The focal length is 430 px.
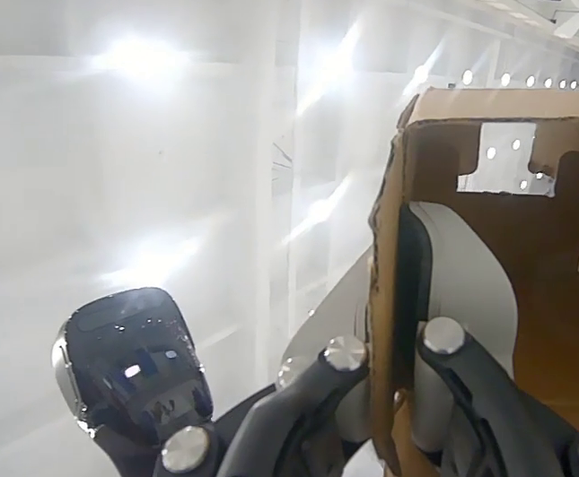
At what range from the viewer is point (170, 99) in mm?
3928

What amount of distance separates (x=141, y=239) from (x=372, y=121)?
9.841ft

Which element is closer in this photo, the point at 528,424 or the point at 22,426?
the point at 528,424

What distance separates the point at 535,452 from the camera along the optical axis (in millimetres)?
59

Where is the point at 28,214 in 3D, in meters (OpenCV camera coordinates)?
(-1.885, -0.186, 3.554)

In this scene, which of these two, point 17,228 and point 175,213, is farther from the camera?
point 175,213

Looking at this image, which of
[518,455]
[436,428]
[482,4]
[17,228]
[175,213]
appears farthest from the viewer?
[482,4]

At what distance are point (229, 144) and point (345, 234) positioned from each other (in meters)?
1.873

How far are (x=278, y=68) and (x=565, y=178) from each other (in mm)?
4624

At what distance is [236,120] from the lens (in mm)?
4316

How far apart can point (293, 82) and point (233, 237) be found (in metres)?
1.719

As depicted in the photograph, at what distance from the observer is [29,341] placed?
12.325ft

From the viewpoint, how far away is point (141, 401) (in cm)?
57.0

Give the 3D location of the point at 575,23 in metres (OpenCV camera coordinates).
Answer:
(4.615, -3.514, 5.991)

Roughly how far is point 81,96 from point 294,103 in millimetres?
1991

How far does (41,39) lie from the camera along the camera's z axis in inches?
130.14

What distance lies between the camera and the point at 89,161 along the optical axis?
12.155 feet

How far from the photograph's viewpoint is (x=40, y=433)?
394.3cm

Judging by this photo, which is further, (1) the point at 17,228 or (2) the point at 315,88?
(2) the point at 315,88

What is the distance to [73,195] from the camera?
3701 mm

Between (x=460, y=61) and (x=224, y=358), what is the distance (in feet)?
17.136

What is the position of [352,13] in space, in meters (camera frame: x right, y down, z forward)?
(0.752, -2.566, 4.722)

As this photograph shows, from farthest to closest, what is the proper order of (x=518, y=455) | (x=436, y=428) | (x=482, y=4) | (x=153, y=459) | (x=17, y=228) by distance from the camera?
(x=482, y=4) > (x=17, y=228) > (x=153, y=459) > (x=436, y=428) > (x=518, y=455)
